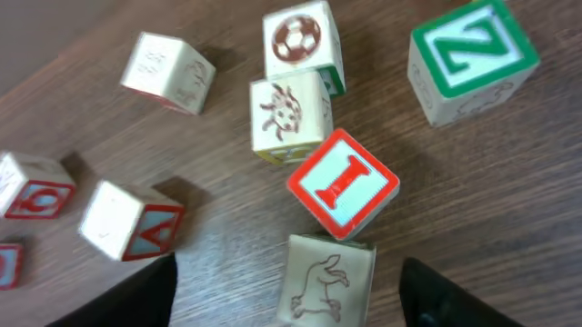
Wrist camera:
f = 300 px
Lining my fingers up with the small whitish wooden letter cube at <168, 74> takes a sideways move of 63 millimeters left.
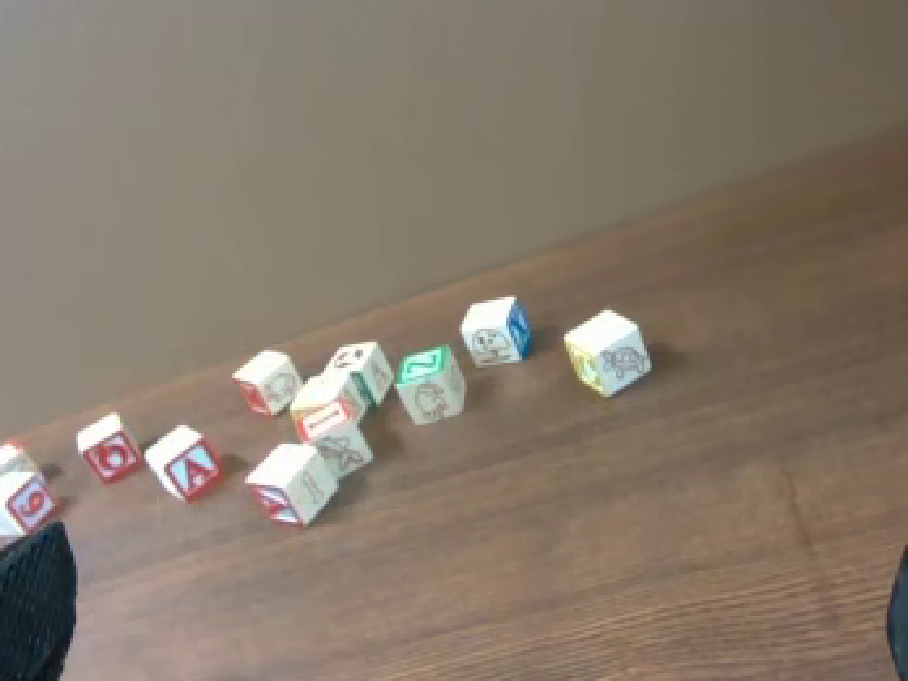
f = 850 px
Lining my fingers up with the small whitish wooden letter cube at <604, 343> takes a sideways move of 61 millimeters right.
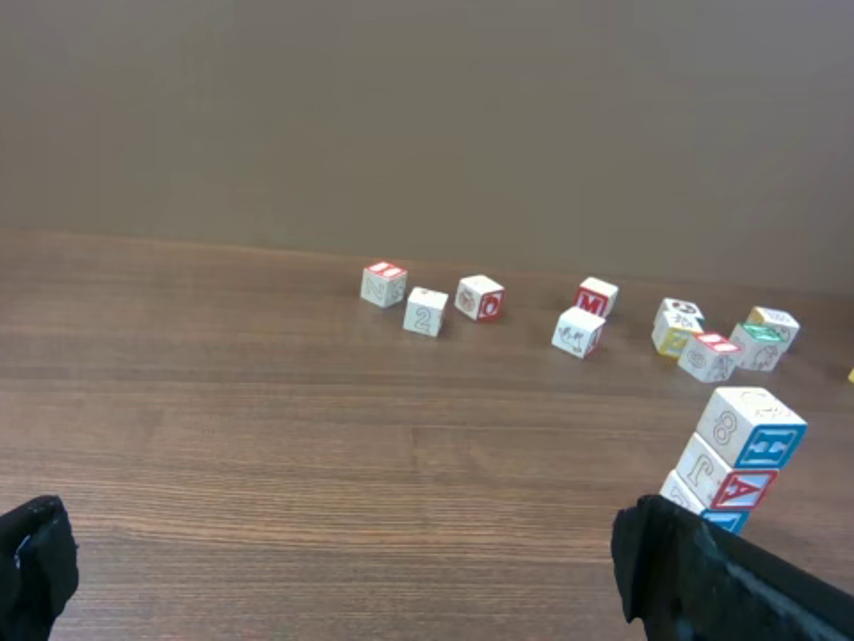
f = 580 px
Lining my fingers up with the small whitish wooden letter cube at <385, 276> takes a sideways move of 27 millimeters right.
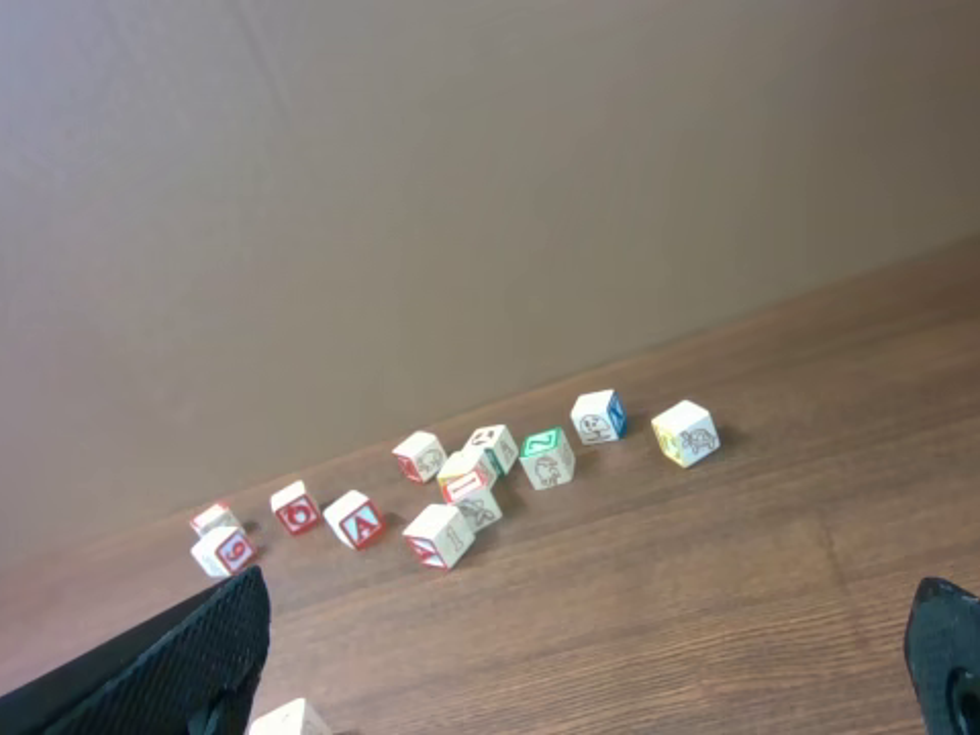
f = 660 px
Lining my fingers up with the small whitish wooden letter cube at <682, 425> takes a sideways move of 61 millimeters right.
